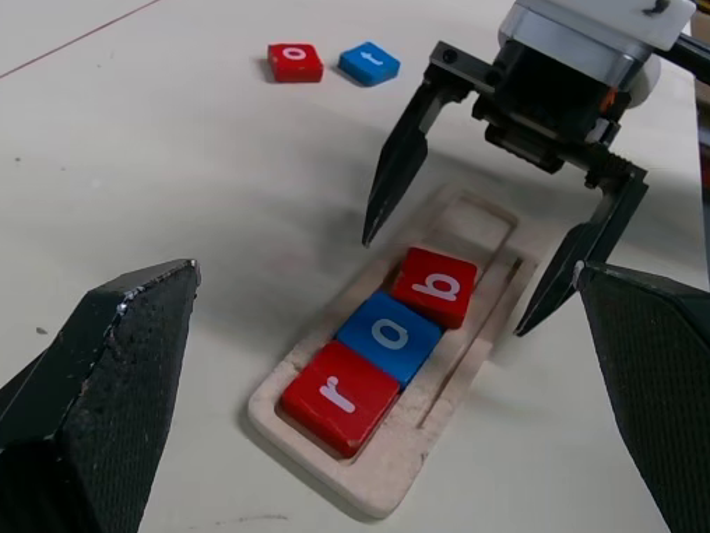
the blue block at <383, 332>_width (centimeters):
3
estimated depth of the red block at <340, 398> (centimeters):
20
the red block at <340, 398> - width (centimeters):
3
